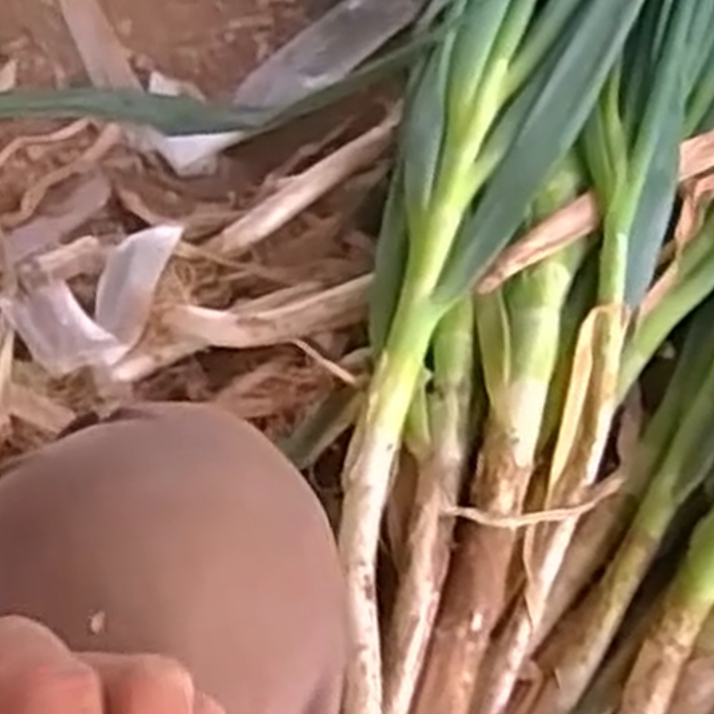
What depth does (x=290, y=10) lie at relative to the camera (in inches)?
37.78

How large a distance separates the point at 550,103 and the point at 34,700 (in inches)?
23.21

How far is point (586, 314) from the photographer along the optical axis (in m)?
0.723

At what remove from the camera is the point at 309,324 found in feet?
2.509

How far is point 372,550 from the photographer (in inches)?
26.53

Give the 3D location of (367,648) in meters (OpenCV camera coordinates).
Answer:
(0.006, 0.156, 0.653)

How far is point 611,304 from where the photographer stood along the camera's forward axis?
0.725 metres

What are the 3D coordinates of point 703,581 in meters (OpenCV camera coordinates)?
(0.195, 0.127, 0.688)

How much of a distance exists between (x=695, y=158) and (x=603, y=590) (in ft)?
0.897

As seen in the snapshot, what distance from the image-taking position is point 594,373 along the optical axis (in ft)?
2.356

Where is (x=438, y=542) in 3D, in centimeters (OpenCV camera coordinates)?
(4.6, 10.4, 68.6)

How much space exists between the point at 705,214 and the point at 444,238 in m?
0.169

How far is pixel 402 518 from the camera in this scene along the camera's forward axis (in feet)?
2.311

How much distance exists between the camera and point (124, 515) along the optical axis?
12.48 inches

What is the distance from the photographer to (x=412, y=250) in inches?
28.88
